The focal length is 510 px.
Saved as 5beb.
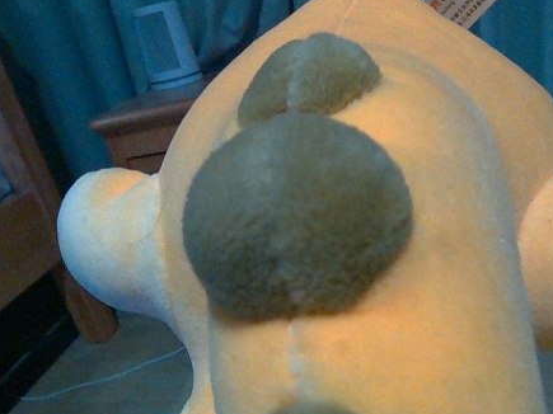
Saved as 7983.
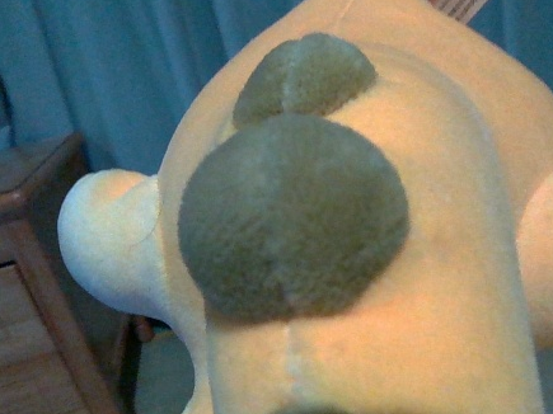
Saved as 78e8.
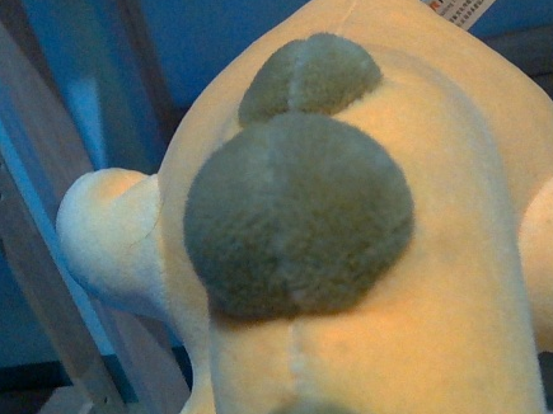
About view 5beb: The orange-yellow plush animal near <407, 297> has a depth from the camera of 2.4 inches.
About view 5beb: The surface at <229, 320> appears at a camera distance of 2.6 inches.
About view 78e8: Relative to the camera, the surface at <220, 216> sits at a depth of 2.4 inches.
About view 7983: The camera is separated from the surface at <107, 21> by 33.6 inches.
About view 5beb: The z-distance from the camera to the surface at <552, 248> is 4.3 inches.
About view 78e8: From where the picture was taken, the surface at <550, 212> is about 4.4 inches away.
